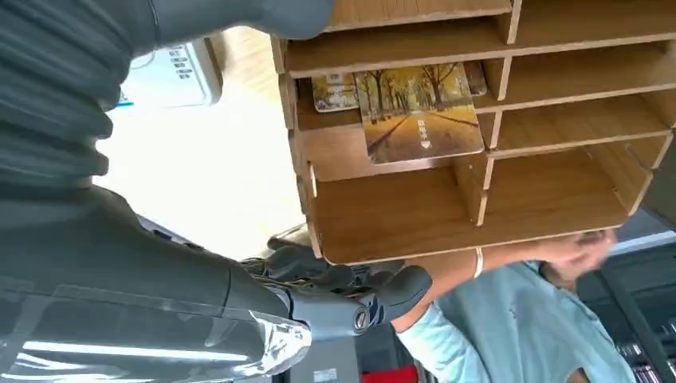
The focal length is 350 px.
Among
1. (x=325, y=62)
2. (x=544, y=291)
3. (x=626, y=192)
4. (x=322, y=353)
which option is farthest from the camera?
(x=322, y=353)

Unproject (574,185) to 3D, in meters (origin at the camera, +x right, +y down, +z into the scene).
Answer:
(0.151, -0.005, 0.220)

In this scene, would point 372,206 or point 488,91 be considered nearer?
point 488,91

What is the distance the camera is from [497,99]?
16.4 centimetres

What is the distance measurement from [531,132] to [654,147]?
7.0 cm

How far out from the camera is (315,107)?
0.566ft

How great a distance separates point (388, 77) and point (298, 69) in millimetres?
47

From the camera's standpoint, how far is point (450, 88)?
0.164 metres

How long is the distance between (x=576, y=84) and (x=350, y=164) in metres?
0.131

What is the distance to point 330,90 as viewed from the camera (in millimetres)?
168

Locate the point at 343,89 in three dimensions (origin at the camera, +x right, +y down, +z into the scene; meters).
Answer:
(0.003, -0.051, 0.168)

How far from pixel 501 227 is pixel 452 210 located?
31mm

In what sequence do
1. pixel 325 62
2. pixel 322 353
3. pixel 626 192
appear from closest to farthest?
pixel 325 62, pixel 626 192, pixel 322 353

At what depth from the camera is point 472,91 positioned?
0.168m

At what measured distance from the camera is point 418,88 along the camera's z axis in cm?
16.5

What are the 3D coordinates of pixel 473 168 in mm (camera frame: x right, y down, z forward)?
(80, -15, 204)

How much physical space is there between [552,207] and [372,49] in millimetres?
154

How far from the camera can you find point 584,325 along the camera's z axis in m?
0.667

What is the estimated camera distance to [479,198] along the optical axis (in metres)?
0.201

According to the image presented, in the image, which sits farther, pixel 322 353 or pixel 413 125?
pixel 322 353

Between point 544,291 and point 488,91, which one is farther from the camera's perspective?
point 544,291

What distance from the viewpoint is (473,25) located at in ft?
0.506

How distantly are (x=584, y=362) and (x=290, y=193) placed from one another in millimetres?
615
